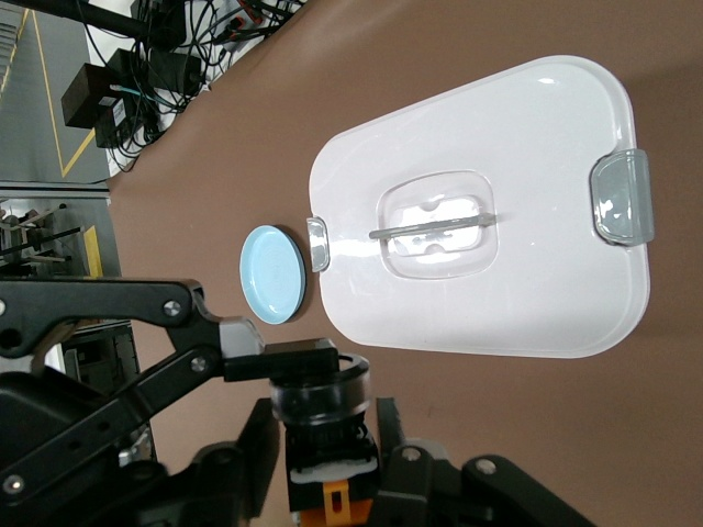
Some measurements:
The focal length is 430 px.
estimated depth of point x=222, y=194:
0.91m.
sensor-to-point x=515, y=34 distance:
0.48m.
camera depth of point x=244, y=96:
0.82m.
